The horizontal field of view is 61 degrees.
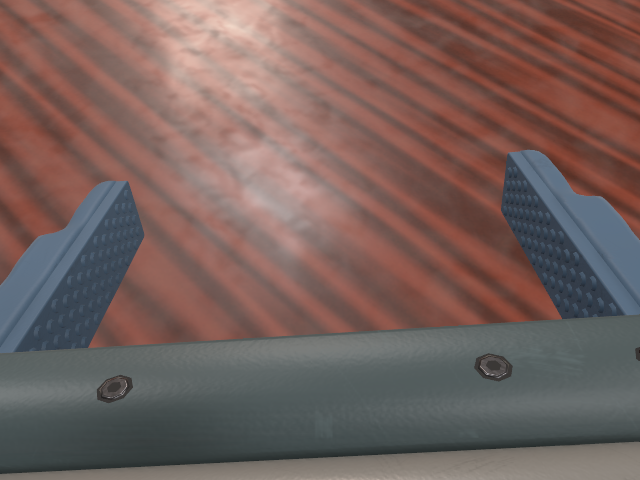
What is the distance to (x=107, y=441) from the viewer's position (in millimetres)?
65

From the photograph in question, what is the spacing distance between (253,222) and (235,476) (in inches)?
16.97

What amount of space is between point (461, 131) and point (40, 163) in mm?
419

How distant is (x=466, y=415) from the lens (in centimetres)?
6.4

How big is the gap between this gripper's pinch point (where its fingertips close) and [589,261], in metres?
0.08

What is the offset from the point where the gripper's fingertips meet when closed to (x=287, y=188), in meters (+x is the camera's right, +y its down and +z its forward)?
(-0.030, -0.035, 0.346)

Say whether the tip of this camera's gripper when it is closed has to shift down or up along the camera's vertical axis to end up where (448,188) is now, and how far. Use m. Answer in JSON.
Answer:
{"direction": "up", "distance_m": 0.036}

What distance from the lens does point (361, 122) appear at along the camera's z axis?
0.56m

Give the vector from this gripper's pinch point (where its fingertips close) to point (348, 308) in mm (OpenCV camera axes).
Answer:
(24, 69, 276)

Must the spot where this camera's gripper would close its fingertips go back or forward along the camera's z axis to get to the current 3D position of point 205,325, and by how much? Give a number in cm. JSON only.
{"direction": "forward", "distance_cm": 26.4}

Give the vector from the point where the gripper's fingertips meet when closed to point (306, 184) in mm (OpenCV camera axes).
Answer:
(-12, -39, 349)

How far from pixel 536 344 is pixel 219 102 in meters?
0.54

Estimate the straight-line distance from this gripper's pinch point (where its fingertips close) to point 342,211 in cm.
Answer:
33.3

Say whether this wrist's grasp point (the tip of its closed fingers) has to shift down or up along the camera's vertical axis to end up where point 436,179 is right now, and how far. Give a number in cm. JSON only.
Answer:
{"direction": "up", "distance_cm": 4.5}

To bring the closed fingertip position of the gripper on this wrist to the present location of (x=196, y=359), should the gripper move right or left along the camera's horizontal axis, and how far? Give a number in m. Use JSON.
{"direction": "left", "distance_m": 0.017}

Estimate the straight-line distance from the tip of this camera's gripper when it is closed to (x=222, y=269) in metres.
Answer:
0.31

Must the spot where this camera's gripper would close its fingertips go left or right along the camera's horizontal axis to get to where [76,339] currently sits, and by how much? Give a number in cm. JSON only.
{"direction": "left", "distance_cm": 5.5}

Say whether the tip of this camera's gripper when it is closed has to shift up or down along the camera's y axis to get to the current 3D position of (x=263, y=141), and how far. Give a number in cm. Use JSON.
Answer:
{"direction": "up", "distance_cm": 8.6}

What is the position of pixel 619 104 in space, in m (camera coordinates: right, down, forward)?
(0.327, -0.148, 0.588)

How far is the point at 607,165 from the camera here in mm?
536
